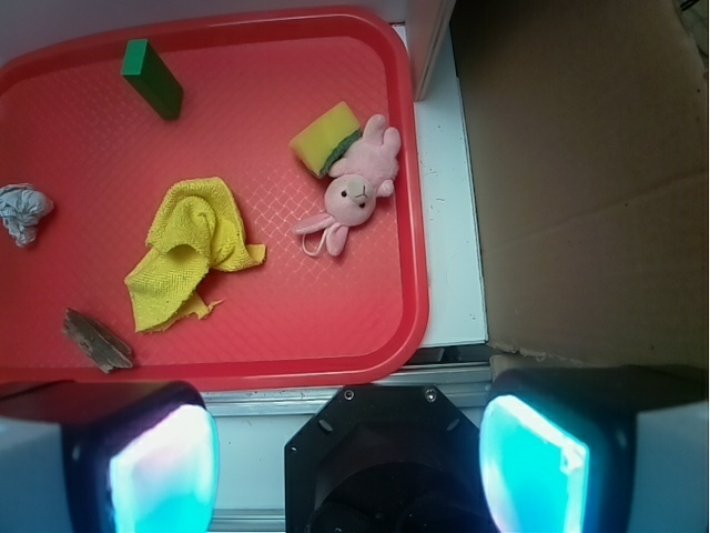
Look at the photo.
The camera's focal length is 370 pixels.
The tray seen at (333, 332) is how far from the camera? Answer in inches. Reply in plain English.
The distance from the camera to the tray seen at (333, 332) is 11.7 inches.
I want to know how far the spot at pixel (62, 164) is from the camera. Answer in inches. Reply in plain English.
The camera is separated from the spot at pixel (62, 164) by 12.2 inches.
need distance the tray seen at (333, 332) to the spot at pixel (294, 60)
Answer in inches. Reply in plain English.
Measured point to point, the tray seen at (333, 332) and the spot at pixel (294, 60) are 9.4 inches apart.
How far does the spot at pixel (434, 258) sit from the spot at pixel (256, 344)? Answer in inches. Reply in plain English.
The estimated distance from the spot at pixel (434, 258) to the spot at pixel (256, 344) is 6.4 inches.
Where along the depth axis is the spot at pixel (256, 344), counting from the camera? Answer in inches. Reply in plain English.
Along the camera's viewing axis, the spot at pixel (256, 344) is 11.6 inches out.
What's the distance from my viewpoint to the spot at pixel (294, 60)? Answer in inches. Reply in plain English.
The camera sees the spot at pixel (294, 60) at a depth of 12.4 inches.
